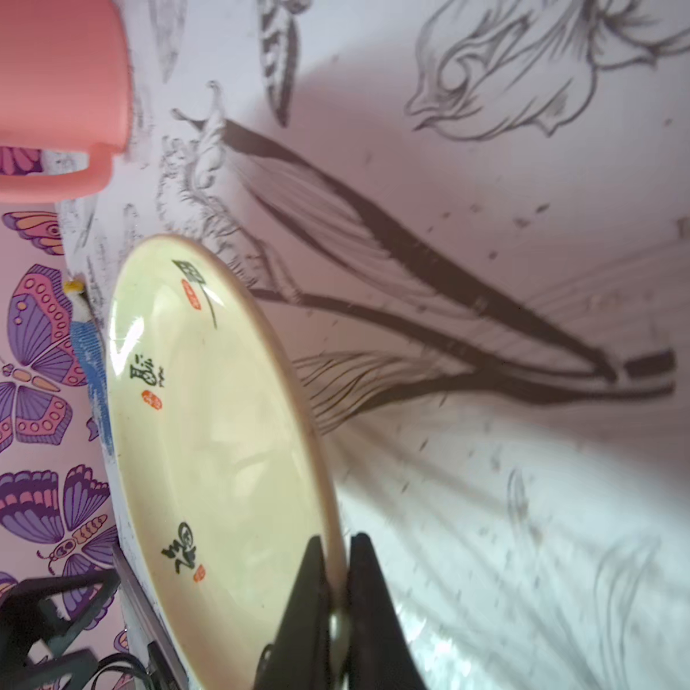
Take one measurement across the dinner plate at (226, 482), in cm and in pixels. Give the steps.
True span ≈ 13.2 cm
Edge pixels: (169, 236), (264, 649)
Apparent span = √((264 − 169)² + (649 − 236)²) = 424 px
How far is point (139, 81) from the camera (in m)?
0.251
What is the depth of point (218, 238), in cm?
21.1
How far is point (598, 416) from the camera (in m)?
0.091
